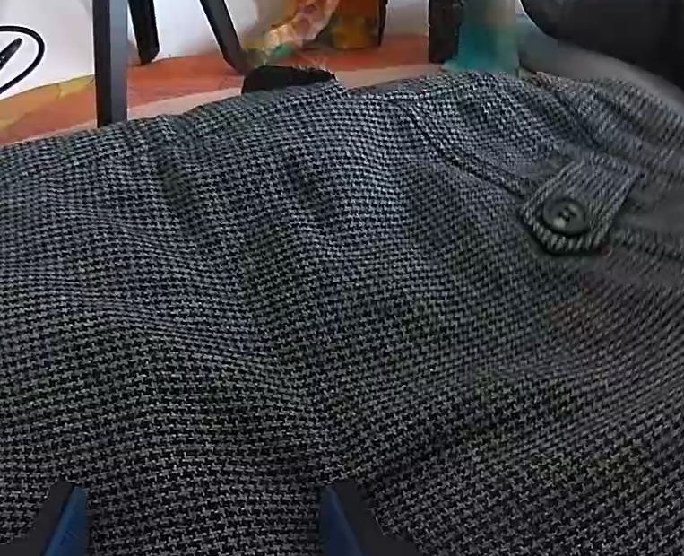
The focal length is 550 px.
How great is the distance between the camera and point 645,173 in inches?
8.15

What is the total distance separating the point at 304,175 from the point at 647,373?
0.399 ft

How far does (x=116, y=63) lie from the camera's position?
0.234m

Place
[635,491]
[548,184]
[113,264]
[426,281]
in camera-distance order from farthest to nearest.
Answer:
[548,184], [426,281], [113,264], [635,491]

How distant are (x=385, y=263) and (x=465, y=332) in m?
0.032

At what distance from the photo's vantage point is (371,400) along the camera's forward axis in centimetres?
13.7

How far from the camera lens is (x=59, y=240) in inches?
5.79

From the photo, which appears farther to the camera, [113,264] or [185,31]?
[185,31]

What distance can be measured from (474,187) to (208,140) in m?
0.096

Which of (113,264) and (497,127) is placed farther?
(497,127)

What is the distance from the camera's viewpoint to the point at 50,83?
0.318m

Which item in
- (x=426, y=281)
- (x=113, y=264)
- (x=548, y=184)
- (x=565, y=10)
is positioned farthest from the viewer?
(x=565, y=10)

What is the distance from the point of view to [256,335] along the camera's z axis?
0.144 metres

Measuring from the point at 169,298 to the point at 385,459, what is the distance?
0.230 ft

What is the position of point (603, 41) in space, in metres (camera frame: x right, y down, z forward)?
(0.179, -0.155, 0.309)

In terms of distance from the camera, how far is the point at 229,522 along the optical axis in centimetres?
11.1

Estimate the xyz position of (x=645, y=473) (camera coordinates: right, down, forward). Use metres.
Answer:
(0.076, 0.043, 0.114)

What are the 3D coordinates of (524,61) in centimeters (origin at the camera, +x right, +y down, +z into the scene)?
(14.2, -15.9, 37.2)

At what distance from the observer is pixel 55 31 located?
302mm

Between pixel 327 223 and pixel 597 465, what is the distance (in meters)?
0.105

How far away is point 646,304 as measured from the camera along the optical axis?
0.514 feet

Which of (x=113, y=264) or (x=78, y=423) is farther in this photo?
(x=113, y=264)

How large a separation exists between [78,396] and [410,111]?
0.163 meters
